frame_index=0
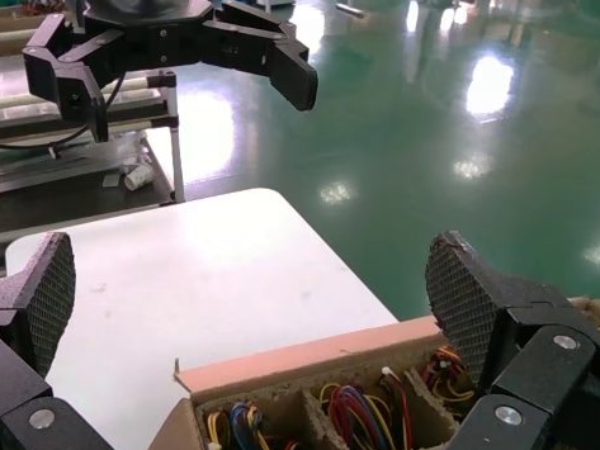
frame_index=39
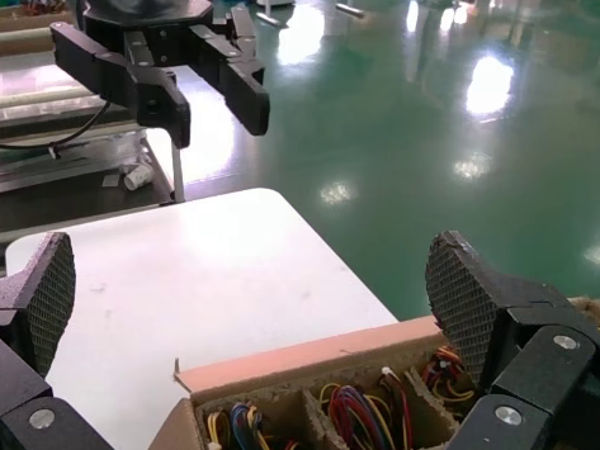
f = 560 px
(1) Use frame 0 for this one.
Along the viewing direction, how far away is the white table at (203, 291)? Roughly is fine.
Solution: 3 feet
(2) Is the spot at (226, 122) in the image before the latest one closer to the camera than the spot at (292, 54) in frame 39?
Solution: Yes
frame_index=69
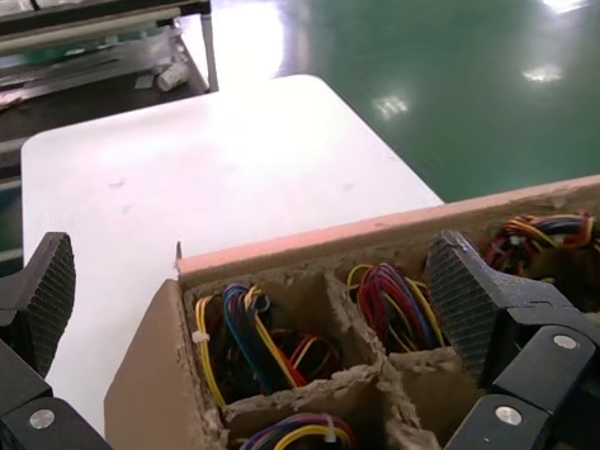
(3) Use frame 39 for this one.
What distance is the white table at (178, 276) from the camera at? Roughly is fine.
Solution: 3 feet
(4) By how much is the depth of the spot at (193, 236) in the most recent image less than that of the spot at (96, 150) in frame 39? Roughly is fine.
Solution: 4 feet
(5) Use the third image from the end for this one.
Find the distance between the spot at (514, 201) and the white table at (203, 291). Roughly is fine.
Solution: 7 feet
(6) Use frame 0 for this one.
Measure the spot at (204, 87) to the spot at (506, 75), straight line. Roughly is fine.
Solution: 7 feet
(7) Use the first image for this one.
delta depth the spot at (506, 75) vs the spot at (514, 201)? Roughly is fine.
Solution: 5 feet
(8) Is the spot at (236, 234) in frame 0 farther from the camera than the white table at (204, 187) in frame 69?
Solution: Yes
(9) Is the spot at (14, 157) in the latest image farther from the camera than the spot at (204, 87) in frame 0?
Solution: No
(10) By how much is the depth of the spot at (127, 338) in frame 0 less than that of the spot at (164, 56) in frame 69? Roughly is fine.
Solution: 3 feet
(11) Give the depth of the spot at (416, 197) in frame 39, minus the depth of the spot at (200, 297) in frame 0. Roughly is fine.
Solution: 6 feet
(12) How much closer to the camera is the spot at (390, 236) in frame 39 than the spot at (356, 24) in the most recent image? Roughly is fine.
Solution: 2 feet
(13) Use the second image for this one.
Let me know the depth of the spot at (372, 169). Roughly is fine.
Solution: 10 feet
